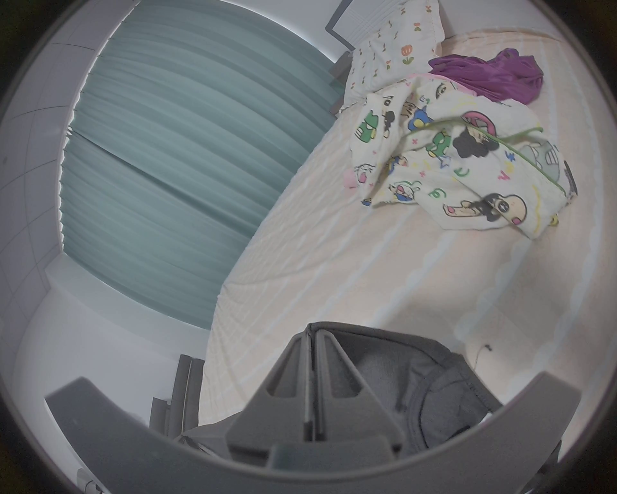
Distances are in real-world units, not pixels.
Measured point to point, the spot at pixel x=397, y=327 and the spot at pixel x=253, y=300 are 497 millimetres apart.
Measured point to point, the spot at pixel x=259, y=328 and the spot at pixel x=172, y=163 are 1441 millimetres apart.
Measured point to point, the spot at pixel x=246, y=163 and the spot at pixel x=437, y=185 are 1356 millimetres apart.
